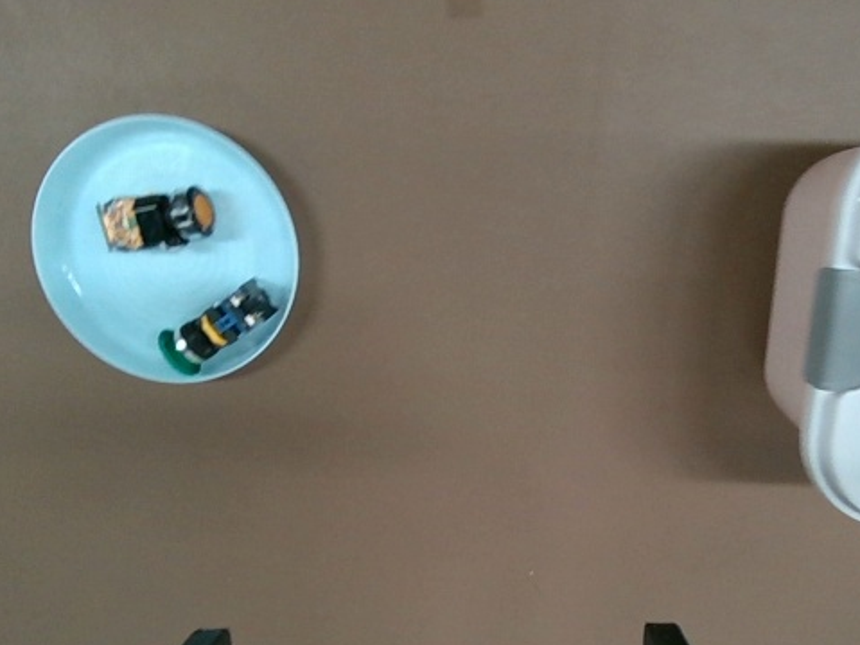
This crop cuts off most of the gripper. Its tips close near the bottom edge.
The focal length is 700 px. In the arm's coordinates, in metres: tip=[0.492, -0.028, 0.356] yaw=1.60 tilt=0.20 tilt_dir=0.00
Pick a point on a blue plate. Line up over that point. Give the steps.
Blue plate: pixel (115, 297)
Going straight down, the gripper lands at: (474, 317)
Offset right in the image ≈ -0.261 m
Offset up in the image ≈ 0.022 m
Image right, in the arm's axes = (cos(yaw), sin(yaw)) = (cos(1.60), sin(1.60)) = (-0.029, 1.000)
Image up, in the arm's axes = (-sin(yaw), cos(yaw)) = (-1.000, -0.029)
Move = offset right * image right + offset up * image up = -0.261 * (-0.029, 1.000) + 0.022 * (-1.000, -0.029) = (-0.014, -0.262) m
Goal = tip + move = (0.492, -0.028) + (-0.014, -0.262) = (0.478, -0.290) m
Length of the move = sqrt((-0.014)^2 + (-0.262)^2) = 0.262 m
Lined up to begin with (within 0.02 m)? 0.262 >= 0.02, so no
